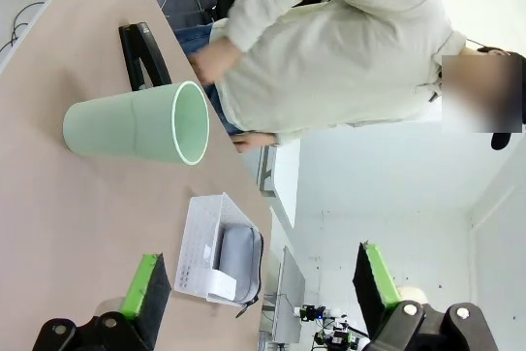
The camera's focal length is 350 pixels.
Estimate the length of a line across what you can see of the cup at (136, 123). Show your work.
Physical span: about 7.2 cm
Opposite edges: (133, 158), (140, 90)
Span in the image = sqrt((140 - 133)^2 + (158 - 90)^2) = 68 px
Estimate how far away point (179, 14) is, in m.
2.55
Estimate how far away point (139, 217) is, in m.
0.54
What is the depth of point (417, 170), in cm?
329.3
